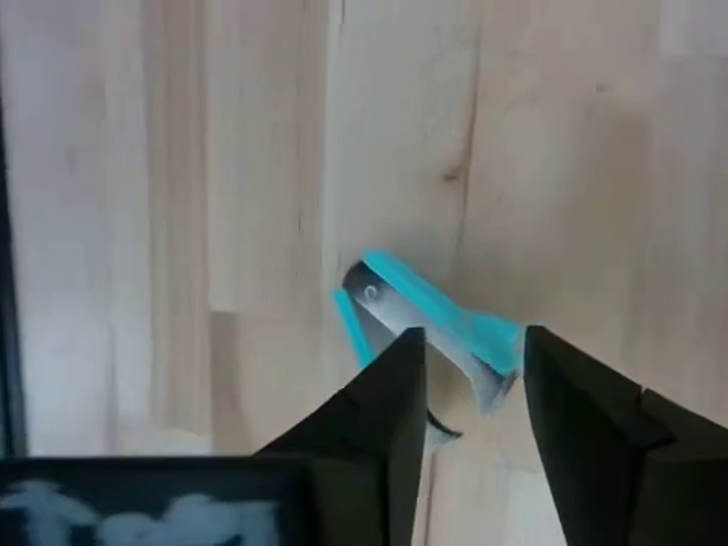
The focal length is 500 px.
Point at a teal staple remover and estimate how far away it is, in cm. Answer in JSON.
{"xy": [389, 302], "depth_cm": 13.3}
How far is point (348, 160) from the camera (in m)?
0.149
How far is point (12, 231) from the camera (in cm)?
19.8
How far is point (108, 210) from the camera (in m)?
0.181
